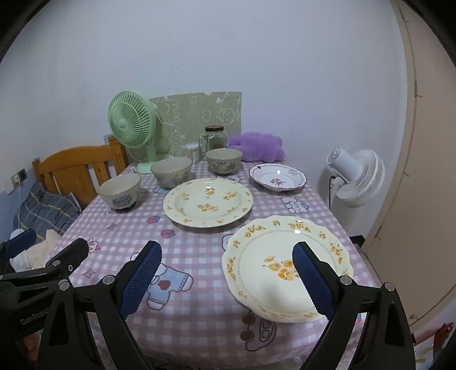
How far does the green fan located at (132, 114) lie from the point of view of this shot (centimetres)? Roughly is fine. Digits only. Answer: 46
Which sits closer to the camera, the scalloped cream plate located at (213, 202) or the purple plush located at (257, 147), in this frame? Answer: scalloped cream plate
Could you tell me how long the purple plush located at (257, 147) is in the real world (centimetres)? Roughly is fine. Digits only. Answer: 21
